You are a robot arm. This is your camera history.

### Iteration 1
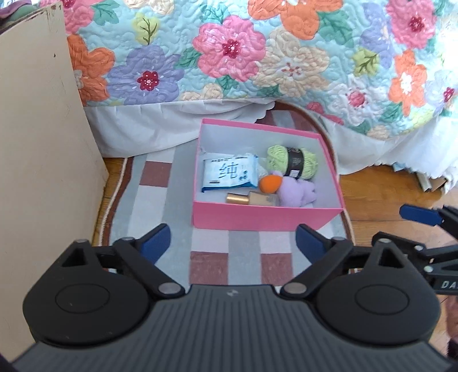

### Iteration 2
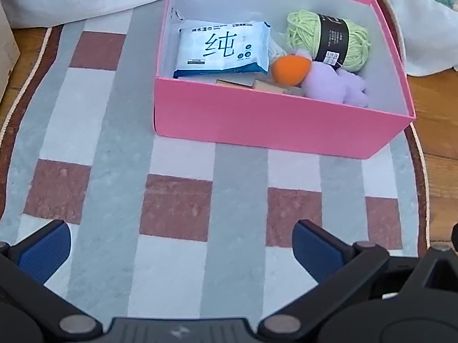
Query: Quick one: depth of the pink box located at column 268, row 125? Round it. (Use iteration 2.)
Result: 36 cm.
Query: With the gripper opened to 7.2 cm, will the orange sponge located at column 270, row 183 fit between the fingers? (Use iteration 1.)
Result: Yep.
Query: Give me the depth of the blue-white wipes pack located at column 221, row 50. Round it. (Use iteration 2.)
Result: 43 cm.
